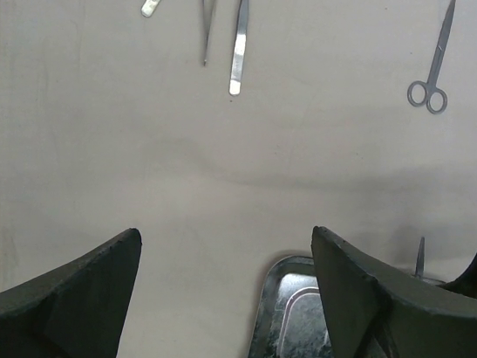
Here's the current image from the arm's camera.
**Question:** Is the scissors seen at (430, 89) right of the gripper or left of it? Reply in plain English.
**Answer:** Should be right.

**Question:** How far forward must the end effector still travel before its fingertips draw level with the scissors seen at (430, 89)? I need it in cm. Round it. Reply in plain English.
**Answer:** 25cm along the approach axis.

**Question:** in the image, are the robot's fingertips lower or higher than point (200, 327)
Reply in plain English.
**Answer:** In the image, the robot's fingertips appear higher than point (200, 327).

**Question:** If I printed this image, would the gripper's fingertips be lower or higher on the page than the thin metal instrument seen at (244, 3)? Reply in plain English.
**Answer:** The gripper's fingertips are lower in the image.

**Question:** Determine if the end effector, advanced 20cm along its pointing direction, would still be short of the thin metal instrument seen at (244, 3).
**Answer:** yes

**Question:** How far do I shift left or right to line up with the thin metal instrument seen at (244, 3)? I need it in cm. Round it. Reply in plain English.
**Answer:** 1cm to the right, approximately.

